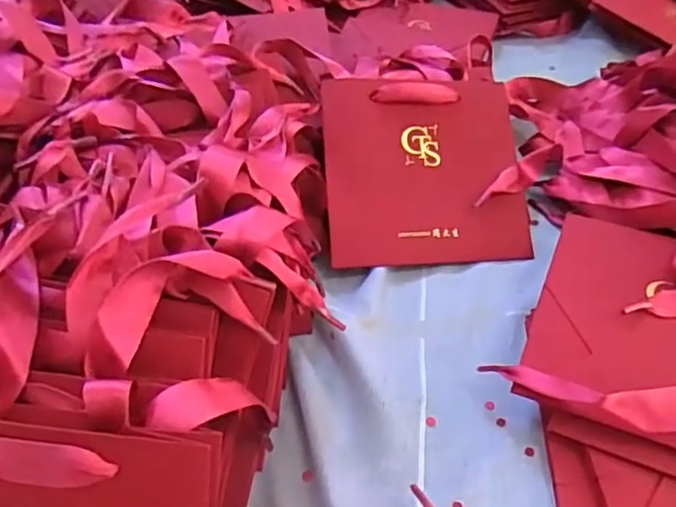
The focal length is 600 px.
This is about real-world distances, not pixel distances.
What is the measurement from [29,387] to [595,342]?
10.69 inches

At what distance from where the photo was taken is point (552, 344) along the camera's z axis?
31.9 cm

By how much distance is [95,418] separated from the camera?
0.769 feet

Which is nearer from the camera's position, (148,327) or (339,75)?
(148,327)

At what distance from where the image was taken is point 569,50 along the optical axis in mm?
599

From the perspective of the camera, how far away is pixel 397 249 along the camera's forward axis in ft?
1.333

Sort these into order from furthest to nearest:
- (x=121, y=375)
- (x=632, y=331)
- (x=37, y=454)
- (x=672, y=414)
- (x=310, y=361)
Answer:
(x=310, y=361), (x=632, y=331), (x=672, y=414), (x=121, y=375), (x=37, y=454)

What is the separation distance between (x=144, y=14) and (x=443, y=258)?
341 mm

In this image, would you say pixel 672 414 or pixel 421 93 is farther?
pixel 421 93

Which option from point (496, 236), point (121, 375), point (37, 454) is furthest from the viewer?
point (496, 236)

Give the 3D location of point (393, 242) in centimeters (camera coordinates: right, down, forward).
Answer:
(3.8, -0.8, 40.7)

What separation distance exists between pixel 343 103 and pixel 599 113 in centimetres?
19.4

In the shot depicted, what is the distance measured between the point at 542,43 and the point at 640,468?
0.473 meters

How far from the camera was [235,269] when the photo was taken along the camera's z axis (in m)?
0.274

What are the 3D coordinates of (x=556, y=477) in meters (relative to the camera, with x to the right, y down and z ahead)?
(0.111, 0.114, 0.300)

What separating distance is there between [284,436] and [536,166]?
10.50 inches

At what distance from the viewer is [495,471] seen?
0.308 metres

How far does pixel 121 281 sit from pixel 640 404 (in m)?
0.246

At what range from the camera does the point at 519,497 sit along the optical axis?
298mm

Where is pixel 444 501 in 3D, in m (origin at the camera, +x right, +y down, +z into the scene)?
(0.054, 0.125, 0.298)

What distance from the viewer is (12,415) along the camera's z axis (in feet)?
0.802

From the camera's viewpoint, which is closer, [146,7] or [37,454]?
[37,454]

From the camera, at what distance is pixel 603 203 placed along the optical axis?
1.307 feet
